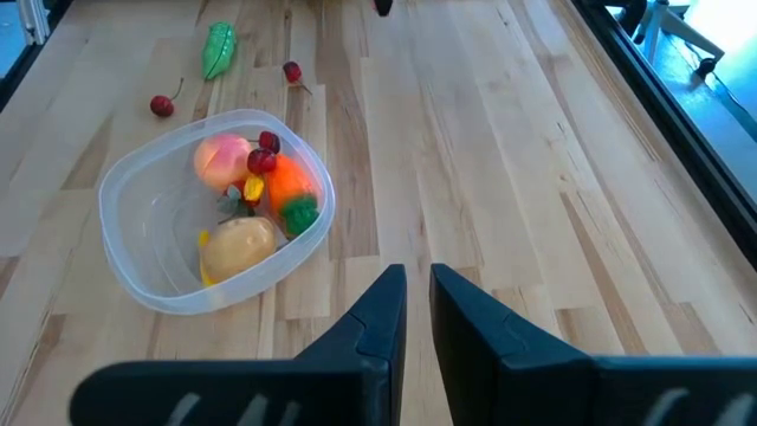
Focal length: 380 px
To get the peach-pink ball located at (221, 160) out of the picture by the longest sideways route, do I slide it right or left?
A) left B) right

B) right

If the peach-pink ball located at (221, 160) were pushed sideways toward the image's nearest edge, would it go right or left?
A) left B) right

A) left

